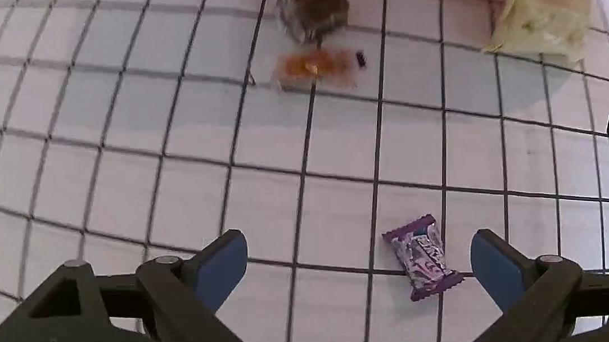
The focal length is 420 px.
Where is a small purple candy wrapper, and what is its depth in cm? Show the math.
Location: (423, 257)
Edges: (402, 267), (444, 248)
Apparent span = √((444 − 402)² + (267 − 248)²) = 46 px
Physical span ≈ 2.4 cm
Distance = focal length × physical span / apparent span = 420 × 2.4 / 46 = 21.9 cm
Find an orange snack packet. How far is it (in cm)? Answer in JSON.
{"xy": [315, 65], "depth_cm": 23.1}
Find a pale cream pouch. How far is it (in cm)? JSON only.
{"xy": [541, 14], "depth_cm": 23.5}
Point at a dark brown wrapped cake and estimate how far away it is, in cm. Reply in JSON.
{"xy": [314, 9], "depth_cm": 22.5}
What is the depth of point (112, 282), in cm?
7.9
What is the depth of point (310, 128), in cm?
22.6
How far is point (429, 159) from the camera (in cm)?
23.2
